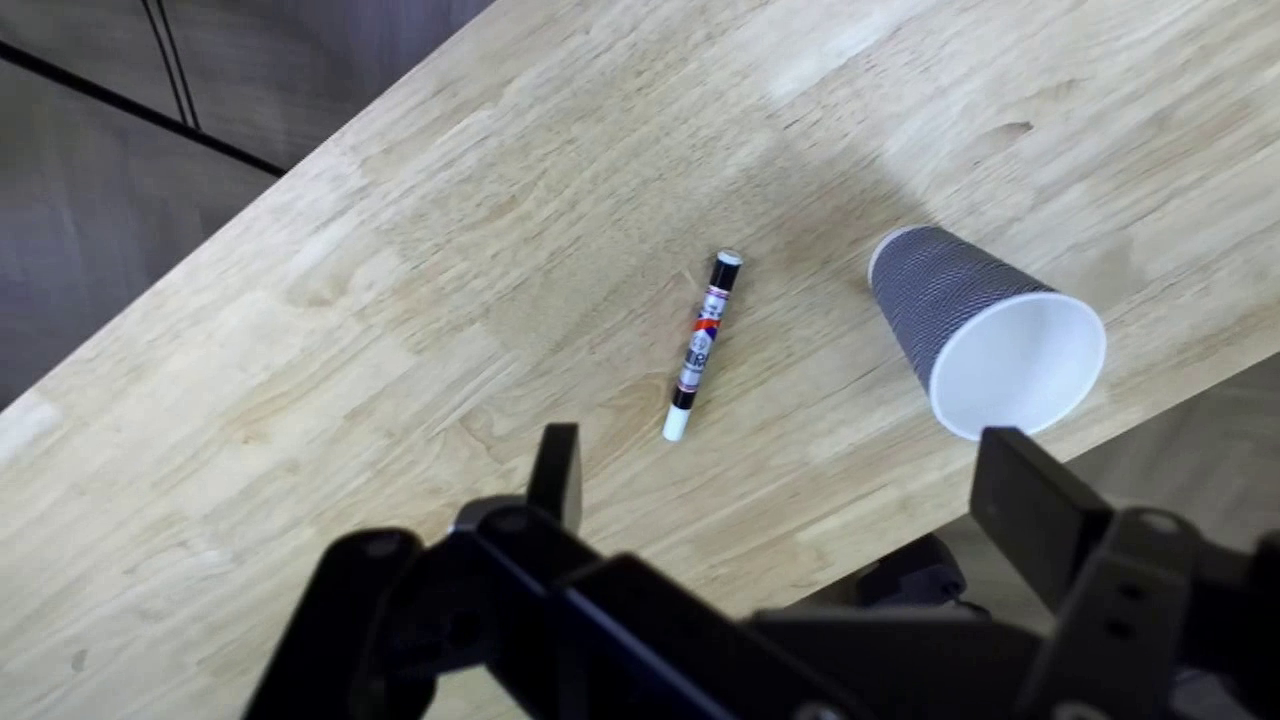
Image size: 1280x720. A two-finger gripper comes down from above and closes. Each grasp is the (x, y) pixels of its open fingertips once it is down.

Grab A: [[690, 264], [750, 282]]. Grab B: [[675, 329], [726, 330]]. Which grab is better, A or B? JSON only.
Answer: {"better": "B", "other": "off_balance"}

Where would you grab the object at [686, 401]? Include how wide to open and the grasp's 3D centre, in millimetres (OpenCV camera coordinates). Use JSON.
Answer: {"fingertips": [[671, 342], [719, 351]], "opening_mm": 35, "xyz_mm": [36, -12, 503]}

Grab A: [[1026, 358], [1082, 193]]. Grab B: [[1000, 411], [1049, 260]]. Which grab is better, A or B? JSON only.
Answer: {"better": "B", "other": "slips"}

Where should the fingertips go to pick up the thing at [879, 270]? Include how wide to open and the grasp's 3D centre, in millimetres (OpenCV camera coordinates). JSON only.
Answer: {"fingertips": [[1011, 410], [1027, 263]], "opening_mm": 90, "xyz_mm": [197, -12, 385]}

